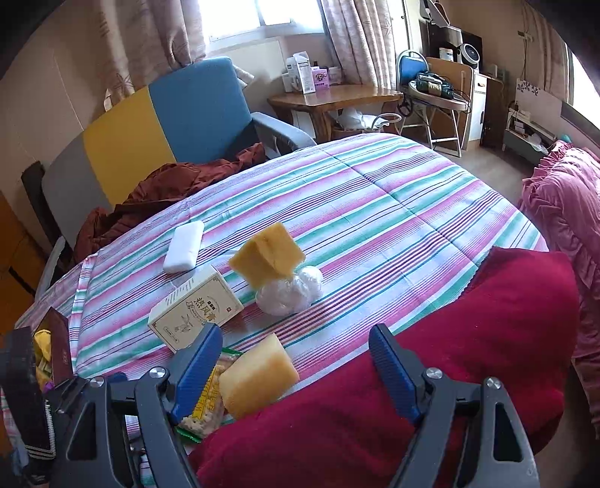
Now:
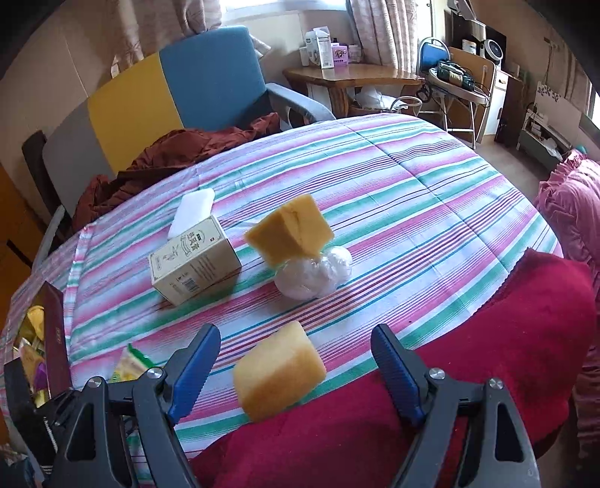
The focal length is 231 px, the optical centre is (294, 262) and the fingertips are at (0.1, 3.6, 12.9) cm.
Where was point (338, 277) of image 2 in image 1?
[310, 293]
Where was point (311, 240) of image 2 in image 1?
[283, 262]
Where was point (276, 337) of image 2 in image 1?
[254, 347]
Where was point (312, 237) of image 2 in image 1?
[284, 260]
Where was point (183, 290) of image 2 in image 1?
[178, 314]
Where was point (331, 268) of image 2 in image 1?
[302, 285]
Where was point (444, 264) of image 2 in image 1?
[416, 273]
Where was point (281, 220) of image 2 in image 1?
[255, 247]
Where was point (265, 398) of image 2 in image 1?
[245, 399]
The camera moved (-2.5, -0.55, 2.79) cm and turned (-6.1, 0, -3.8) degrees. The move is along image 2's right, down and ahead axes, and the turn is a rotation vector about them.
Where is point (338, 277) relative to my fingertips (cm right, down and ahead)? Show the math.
Same point in image 1: (310, 293)
Lens distortion: small
Without the rotation = (310, 293) rotated by (6.1, 0, 3.8) degrees = (309, 269)
Shift in x = 309 - 338 = -29 px
Pixels from centre = 309 - 294 = 15 px
Depth = (focal length * move right - pixels from centre * move ahead) / shift = (231 * (-2.5) - 15 * 2.79) / (-29) = (-577.5 - 41.85) / (-29) = -619.35 / (-29) = 21.4 cm
Right of the camera = (x - centre x) * depth / focal length = (338 - 294) * 21.4 / 231 = 4.1 cm
Down from the camera = (y - centre y) * depth / focal length = (277 - 262) * 21.4 / 231 = 1.4 cm
Offset = (right, down, depth) - fingertips = (4.1, 1.4, 21.4) - (0.1, 3.6, 12.9) = (4.0, -2.2, 8.5) cm
Is that point where the fingertips would close? no
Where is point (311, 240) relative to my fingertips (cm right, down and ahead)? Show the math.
Same point in image 1: (283, 262)
Lens distortion: small
Without the rotation = (283, 262) rotated by (6.1, 0, 3.8) degrees = (284, 237)
Shift in x = 284 - 311 = -27 px
Pixels from centre = 284 - 294 = -10 px
Depth = (focal length * move right - pixels from centre * move ahead) / shift = (231 * (-2.5) - (-10) * 2.79) / (-27) = (-577.5 - (-27.9)) / (-27) = -549.6 / (-27) = 20.4 cm
Right of the camera = (x - centre x) * depth / focal length = (311 - 294) * 20.4 / 231 = 1.5 cm
Down from the camera = (y - centre y) * depth / focal length = (240 - 262) * 20.4 / 231 = -1.9 cm
Offset = (right, down, depth) - fingertips = (1.5, -1.9, 20.4) - (0.1, 3.6, 12.9) = (1.4, -5.5, 7.5) cm
Is that point where the fingertips would close? no
